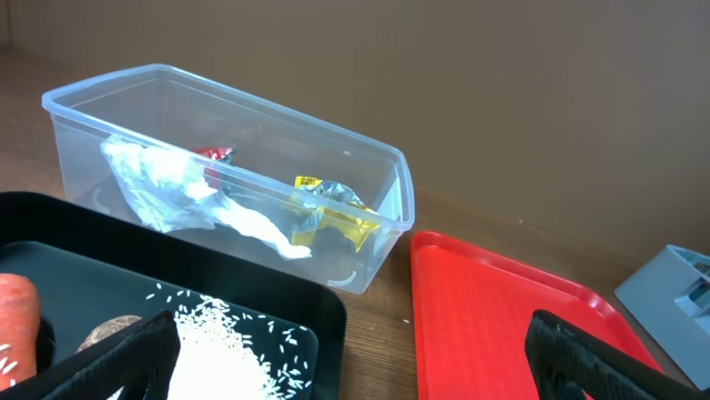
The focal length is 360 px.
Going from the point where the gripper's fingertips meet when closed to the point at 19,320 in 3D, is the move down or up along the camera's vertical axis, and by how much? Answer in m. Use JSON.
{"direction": "down", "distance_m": 0.032}

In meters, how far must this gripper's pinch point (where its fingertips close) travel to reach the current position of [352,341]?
0.228

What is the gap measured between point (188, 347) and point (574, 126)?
62.1 cm

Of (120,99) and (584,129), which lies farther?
(584,129)

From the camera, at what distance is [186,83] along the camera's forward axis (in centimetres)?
42.3

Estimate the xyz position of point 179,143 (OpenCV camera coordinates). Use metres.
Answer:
(-0.224, -0.073, 0.455)

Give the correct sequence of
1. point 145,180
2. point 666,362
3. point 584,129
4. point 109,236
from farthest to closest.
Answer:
point 584,129 > point 666,362 > point 145,180 > point 109,236

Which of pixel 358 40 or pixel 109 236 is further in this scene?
pixel 358 40

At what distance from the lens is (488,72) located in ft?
1.806

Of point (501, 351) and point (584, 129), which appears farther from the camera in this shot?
point (584, 129)

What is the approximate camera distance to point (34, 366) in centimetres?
19.2

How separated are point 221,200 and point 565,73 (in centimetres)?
53.3

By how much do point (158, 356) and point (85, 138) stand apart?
275mm

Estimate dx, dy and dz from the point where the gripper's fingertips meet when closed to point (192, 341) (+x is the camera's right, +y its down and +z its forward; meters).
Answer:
(-0.115, 0.066, 0.158)

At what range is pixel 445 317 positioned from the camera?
0.369 metres

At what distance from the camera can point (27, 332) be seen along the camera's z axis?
195 millimetres

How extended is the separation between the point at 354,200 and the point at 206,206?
160 mm

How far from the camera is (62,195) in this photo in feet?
1.098

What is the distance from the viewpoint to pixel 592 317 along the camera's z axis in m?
0.464

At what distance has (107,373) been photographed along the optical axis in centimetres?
6.9

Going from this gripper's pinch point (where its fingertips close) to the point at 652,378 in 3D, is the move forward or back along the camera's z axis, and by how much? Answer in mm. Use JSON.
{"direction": "back", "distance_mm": 35}

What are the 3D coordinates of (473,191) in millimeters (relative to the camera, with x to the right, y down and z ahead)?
(212, -17, 648)

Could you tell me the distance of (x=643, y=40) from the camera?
1.704ft

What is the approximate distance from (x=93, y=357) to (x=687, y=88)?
2.512 ft

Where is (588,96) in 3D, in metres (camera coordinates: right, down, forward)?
(0.366, -0.165, 0.560)

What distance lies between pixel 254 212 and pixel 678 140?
0.687m

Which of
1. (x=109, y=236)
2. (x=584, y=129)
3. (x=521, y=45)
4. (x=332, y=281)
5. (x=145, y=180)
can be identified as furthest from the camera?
(x=584, y=129)
